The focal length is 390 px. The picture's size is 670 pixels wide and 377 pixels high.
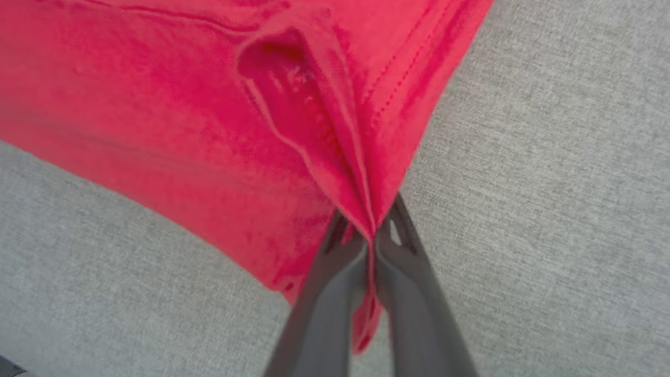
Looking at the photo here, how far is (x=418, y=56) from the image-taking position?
13.6cm

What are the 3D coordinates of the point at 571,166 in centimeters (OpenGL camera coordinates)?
(8.8, 0.8, -13.7)

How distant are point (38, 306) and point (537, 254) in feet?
0.710

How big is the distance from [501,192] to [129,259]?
15.4 centimetres

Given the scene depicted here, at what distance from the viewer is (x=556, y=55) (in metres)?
0.137

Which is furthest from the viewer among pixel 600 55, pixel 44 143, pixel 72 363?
pixel 72 363

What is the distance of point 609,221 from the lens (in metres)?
0.136

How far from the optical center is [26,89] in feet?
0.509

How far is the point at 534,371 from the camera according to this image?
14.3 centimetres

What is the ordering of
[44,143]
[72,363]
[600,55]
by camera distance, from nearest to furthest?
[600,55] → [44,143] → [72,363]

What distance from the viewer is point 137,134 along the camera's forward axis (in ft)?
0.498

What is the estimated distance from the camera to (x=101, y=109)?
15.2cm

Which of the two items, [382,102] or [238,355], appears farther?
[238,355]

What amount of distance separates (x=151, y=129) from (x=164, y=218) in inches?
1.46

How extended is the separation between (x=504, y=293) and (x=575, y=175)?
0.051m

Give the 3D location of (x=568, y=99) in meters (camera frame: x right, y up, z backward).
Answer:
(0.088, 0.033, -0.137)

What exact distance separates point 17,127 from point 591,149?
229mm

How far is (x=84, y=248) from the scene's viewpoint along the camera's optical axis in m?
0.172

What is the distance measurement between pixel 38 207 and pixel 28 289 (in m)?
0.040

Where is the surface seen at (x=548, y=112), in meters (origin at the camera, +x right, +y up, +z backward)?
(0.080, 0.028, -0.138)

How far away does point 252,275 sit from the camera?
0.520ft
